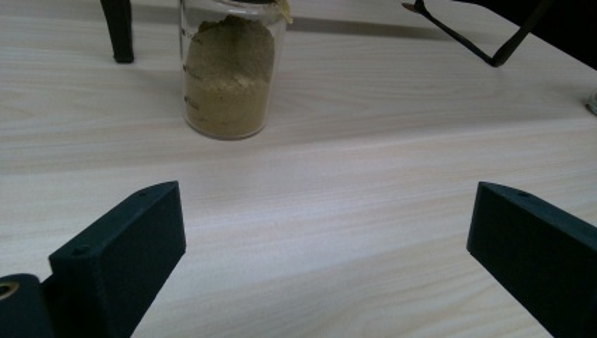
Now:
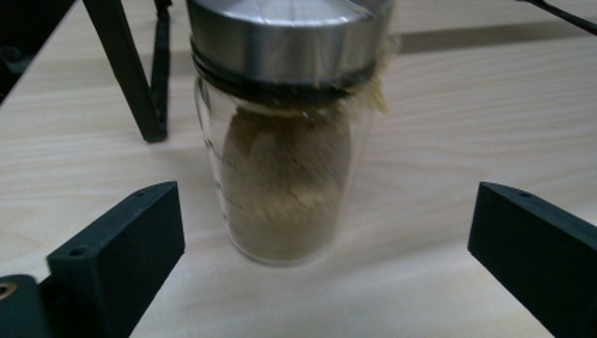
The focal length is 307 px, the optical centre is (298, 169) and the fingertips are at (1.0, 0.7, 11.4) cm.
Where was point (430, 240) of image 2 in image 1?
[325, 136]
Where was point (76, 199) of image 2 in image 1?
[59, 91]
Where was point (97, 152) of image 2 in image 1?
[72, 64]
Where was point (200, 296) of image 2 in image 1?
[165, 151]
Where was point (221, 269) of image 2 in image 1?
[181, 139]
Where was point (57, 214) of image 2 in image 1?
[44, 100]
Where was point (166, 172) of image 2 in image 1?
[135, 82]
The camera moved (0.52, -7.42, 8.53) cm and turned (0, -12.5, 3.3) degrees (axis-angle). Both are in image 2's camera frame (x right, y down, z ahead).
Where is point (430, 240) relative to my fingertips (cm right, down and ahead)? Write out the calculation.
Match in image 1: (325, 136)
Lens distortion: small
Without the rotation = (325, 136) rotated by (0, 12.5, -3.3) degrees = (393, 131)
Parallax in y = 131 - 240 = -109 px
Pixels from centre = 131 - 169 = -38 px
Depth = (focal length * move down - pixels from centre * move ahead) / parallax = (307 * (-7.42) - (-38) * 8.53) / (-109) = (-2277.94 - (-324.14)) / (-109) = -1953.8 / (-109) = 17.9 cm
Right of the camera = (x - centre x) * depth / focal length = (430 - 298) * 17.9 / 307 = 7.7 cm
Down from the camera = (y - centre y) * depth / focal length = (240 - 169) * 17.9 / 307 = 4.1 cm
Offset = (right, down, depth) - fingertips = (7.7, 4.1, 17.9) - (1.0, 0.7, 11.4) = (6.7, 3.4, 6.5) cm
Is that point where the fingertips would close? no
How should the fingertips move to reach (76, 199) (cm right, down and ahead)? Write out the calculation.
Match in image 1: (59, 91)
Lens distortion: small
Without the rotation = (59, 91) rotated by (0, 12.5, -3.3) degrees = (149, 111)
Parallax in y = 111 - 199 = -88 px
Pixels from centre = 111 - 169 = -58 px
Depth = (focal length * move down - pixels from centre * move ahead) / parallax = (307 * (-7.42) - (-58) * 8.53) / (-88) = (-2277.94 - (-494.74)) / (-88) = -1783.2 / (-88) = 20.3 cm
Right of the camera ~ -14.9 cm
Down from the camera ~ 2.0 cm
Offset = (right, down, depth) - fingertips = (-14.9, 2.0, 20.3) - (1.0, 0.7, 11.4) = (-15.9, 1.3, 8.9) cm
Is that point where the fingertips would close? no
